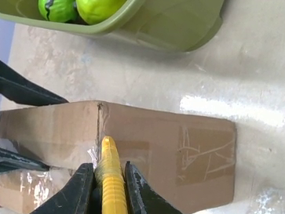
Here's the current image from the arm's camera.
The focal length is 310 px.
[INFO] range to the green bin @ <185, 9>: 0.35 m
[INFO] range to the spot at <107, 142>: 0.17 m
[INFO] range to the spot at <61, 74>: 0.65 m
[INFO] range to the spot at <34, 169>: 0.25 m
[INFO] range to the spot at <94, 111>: 0.22 m
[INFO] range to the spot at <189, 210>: 0.28 m
